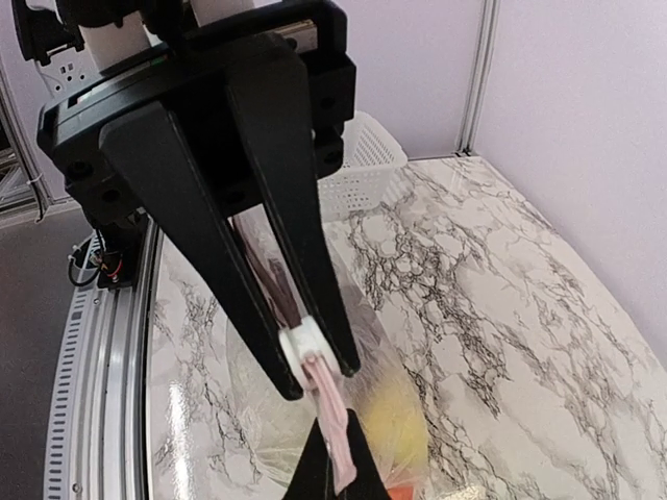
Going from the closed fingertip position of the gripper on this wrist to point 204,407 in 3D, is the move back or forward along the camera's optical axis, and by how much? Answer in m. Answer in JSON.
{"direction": "forward", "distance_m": 0.265}

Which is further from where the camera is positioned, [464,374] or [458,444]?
[464,374]

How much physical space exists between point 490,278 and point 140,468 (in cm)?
52.6

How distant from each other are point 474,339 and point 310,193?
0.418 m

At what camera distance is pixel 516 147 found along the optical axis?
682 mm

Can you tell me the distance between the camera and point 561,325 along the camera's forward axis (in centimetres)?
43.2

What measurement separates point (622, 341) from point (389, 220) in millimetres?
438

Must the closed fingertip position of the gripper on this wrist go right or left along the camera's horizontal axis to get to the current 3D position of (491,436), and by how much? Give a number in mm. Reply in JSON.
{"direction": "right", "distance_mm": 182}

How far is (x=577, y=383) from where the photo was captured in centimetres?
36.3

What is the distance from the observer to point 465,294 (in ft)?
1.579

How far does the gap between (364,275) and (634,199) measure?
0.459 meters

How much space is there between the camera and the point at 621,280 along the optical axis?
461mm

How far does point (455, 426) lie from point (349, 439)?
0.335 m

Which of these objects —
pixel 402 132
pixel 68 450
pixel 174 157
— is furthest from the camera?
pixel 402 132

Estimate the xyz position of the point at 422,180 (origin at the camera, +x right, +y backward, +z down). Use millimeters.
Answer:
(197, -699, -134)

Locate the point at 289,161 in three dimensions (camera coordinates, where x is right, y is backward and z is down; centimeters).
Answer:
(-0.8, -7.8, -1.9)

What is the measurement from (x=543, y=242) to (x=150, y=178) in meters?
0.651

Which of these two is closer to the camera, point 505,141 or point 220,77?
point 220,77

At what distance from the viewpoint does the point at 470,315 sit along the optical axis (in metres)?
0.454

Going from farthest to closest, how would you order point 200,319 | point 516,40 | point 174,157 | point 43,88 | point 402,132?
point 402,132 > point 516,40 > point 43,88 > point 200,319 > point 174,157

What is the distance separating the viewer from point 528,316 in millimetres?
448

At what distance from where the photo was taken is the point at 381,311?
1.517 ft

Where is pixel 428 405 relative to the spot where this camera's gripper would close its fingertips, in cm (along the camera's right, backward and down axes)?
(11.5, -27.0, 12.5)

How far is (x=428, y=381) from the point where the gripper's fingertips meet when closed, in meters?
0.332

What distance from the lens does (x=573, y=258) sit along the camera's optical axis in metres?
0.533

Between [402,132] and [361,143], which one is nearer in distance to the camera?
[361,143]

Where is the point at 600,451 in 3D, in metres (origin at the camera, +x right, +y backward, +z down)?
(0.329, -0.291, 0.244)
